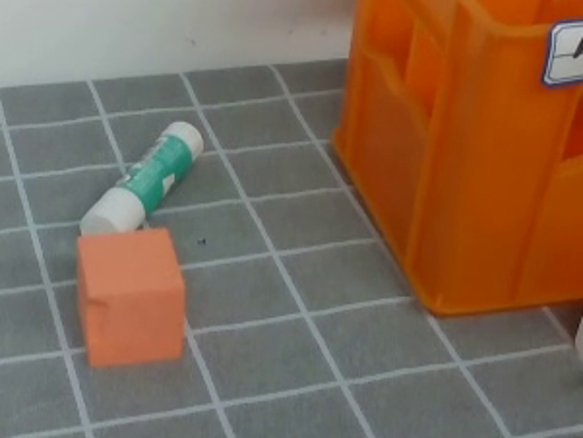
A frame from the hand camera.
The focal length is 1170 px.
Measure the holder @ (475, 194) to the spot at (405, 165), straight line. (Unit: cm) 5 centimetres
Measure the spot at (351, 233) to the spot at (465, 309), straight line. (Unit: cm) 7 centimetres
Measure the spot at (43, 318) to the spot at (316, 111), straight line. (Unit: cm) 21 centimetres
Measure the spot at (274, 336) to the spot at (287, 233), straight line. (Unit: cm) 7 centimetres
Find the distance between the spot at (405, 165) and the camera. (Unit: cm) 50 centimetres
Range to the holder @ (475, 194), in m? 0.45 metres
